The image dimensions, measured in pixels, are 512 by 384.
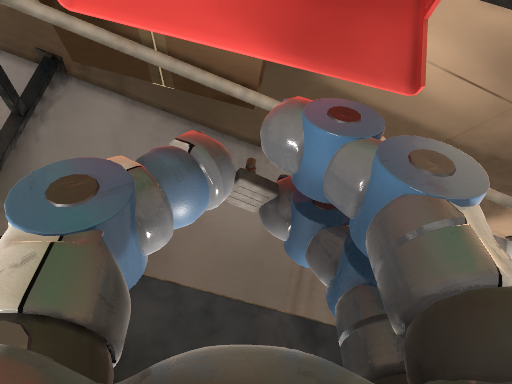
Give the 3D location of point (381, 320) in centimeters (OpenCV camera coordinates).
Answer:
(2.9, 2.9, 7.9)

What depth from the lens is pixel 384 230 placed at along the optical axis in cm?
6.6

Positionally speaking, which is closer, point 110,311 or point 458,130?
point 110,311

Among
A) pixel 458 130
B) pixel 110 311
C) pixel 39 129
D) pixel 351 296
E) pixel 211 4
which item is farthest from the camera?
pixel 39 129

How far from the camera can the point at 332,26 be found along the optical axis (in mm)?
232

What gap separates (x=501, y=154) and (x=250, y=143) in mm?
825

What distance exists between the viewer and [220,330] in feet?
1.171

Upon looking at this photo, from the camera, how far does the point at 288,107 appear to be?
9.2cm

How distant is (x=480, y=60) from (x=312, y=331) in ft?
2.362

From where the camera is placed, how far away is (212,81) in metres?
0.635

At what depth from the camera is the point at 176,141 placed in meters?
0.101

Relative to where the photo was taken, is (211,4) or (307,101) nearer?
(307,101)

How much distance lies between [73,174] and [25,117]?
3.895 feet

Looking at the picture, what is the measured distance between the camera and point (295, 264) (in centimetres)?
126.1

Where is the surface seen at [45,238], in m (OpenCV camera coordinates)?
(-0.041, 0.009, 0.067)

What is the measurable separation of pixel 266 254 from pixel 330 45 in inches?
41.74

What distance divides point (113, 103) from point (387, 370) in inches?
51.56

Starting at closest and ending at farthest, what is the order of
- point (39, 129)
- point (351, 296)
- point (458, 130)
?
point (351, 296) → point (458, 130) → point (39, 129)

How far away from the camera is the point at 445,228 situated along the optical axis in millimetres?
58

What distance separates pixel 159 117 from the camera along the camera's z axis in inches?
49.43

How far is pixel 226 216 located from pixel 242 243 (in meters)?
0.111

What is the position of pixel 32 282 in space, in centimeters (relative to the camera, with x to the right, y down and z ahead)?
(-3.7, 1.5, 5.7)

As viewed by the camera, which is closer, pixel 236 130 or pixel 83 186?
pixel 83 186
